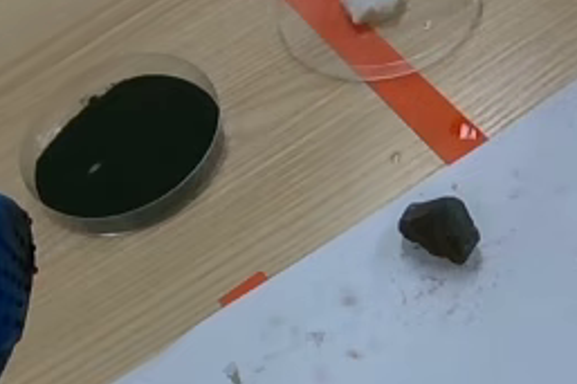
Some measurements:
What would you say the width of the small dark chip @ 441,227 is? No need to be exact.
about 3 centimeters

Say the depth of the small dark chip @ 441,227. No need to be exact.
about 31 centimeters

